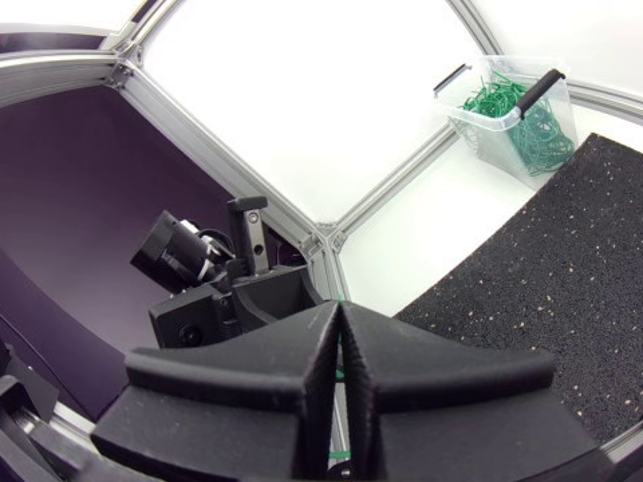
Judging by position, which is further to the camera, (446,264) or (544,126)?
(446,264)

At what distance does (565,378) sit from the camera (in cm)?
23.4

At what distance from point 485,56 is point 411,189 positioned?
37.5 centimetres

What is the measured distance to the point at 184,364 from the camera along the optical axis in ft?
0.136

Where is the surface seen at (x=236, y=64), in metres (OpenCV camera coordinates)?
(-0.210, -0.413, 0.617)

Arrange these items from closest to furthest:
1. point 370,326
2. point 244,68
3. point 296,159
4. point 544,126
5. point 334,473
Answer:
point 370,326
point 334,473
point 544,126
point 244,68
point 296,159

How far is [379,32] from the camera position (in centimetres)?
60.2

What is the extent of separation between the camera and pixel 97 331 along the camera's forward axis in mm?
1036

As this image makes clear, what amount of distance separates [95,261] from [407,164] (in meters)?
1.522

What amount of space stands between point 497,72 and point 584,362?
0.546m

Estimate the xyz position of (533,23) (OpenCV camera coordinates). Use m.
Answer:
(0.447, -0.465, 0.405)

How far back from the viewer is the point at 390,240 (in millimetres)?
672

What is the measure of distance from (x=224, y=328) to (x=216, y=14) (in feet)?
2.346

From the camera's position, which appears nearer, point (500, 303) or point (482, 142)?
point (500, 303)

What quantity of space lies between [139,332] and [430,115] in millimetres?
1501

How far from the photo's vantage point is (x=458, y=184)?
0.609m

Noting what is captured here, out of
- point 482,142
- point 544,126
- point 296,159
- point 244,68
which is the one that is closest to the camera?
point 544,126

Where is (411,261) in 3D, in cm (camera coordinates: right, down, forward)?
(17.6, 4.2, 57.7)

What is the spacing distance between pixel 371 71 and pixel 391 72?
52 mm

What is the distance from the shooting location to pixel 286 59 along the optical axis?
24.53 inches

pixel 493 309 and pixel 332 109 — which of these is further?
pixel 332 109

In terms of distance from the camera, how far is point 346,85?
0.666 meters

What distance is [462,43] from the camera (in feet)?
2.017
